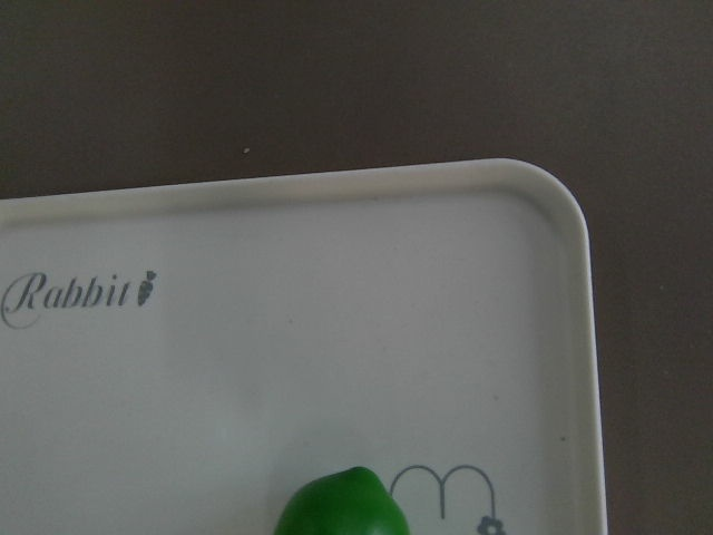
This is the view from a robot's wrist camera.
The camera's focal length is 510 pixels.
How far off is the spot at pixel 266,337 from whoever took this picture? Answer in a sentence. I'd say 23.1 cm.
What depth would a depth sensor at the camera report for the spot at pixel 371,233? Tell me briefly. Close to 22.7 cm.
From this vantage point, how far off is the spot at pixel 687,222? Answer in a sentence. That's 20.2 cm.
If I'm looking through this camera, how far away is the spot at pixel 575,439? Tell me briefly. 20.1 cm or so.
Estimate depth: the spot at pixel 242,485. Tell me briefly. Close to 22.6 cm.
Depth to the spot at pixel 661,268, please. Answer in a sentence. I'd estimate 20.2 cm.
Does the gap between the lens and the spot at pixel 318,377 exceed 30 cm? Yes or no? No
